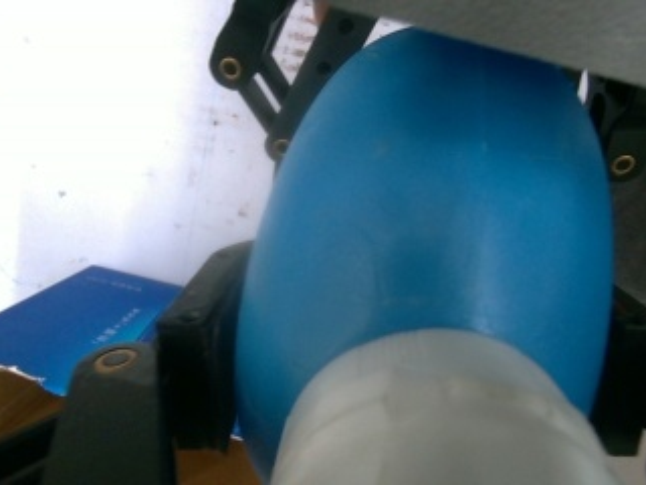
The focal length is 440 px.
**Question:** Assess if pixel [287, 31] is at a larger distance from the camera than pixel [501, 211].
**Answer:** Yes

**Question:** How far is pixel [445, 75] from me, looking through this camera? Answer in m. Digits only.
**Answer:** 0.071

**Question:** Between pixel [196, 65] and pixel [616, 427], which is further from where the shot was taken?
**Answer:** pixel [196, 65]

**Question:** Is pixel [105, 67] in front of pixel [624, 344], as seen from the camera?
**Answer:** No

